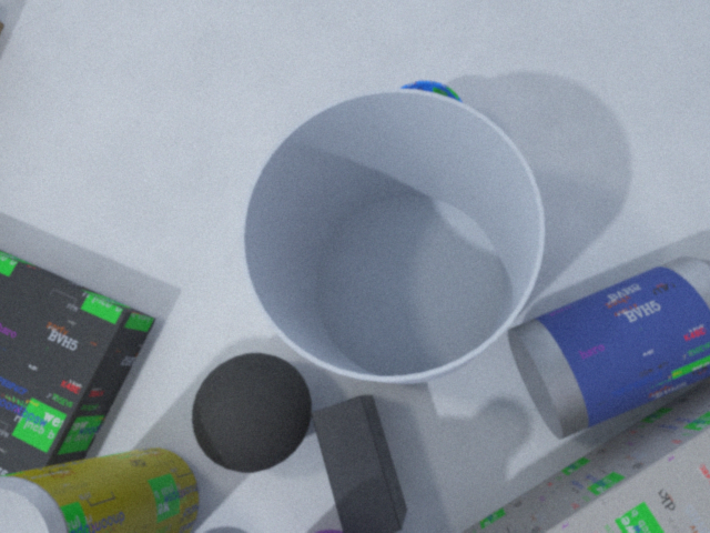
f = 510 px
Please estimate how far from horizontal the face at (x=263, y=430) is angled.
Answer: 34°
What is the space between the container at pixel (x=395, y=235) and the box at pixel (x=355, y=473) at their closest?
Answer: 1.0 cm
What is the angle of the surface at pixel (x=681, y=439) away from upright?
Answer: 1°
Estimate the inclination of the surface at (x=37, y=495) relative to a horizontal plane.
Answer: 46°
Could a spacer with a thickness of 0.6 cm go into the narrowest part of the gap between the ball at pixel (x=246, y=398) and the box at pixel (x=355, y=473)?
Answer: no
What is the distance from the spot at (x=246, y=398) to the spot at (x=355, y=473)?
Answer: 7.0 cm
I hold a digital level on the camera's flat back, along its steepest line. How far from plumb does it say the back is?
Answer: 73°
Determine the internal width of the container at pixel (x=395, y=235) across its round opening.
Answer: 12.5 cm
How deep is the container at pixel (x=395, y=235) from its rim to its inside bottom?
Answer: 12.5 cm
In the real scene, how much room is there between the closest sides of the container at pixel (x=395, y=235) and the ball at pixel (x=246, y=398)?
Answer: 2.1 cm
